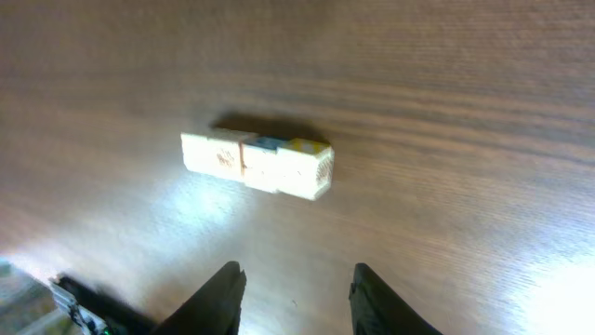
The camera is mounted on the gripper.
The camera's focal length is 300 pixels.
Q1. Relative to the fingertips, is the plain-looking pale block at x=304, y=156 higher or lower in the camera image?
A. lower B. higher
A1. B

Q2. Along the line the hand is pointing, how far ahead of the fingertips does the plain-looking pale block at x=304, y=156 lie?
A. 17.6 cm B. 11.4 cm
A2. B

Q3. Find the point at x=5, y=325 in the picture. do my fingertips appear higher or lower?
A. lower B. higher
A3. B

